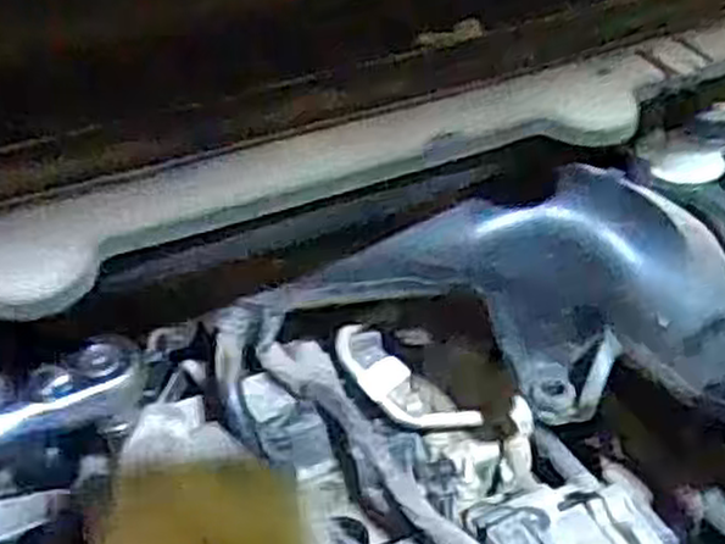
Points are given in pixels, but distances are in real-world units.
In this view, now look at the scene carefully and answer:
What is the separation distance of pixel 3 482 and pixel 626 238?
0.307m

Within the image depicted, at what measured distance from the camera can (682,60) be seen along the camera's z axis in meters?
0.388

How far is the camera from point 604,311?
447mm

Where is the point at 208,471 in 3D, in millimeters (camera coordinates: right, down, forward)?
(-59, 77, 359)

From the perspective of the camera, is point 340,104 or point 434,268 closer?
point 340,104

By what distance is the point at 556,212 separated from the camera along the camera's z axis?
0.442 metres

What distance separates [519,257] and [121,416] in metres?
0.199

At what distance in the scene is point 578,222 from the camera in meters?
0.440

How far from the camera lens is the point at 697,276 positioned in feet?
1.423

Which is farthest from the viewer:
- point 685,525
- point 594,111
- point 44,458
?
point 685,525

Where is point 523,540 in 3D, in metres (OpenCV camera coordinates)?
(0.074, 0.124, 0.434)

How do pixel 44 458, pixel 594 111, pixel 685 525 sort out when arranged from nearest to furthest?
pixel 594 111 → pixel 44 458 → pixel 685 525

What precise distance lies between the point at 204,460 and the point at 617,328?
0.676 feet

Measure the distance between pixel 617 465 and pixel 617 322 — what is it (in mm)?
183

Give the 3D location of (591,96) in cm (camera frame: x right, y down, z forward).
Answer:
(9.0, -6.9, 36.8)

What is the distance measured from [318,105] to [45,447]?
0.194 metres

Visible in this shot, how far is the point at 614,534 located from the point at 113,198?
1.023 feet

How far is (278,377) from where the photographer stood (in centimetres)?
52.3

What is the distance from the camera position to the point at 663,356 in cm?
44.0

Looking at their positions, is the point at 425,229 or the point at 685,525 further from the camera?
the point at 685,525

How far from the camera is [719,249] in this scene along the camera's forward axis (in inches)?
17.22

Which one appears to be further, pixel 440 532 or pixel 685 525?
pixel 685 525

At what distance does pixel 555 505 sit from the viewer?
50.3 cm
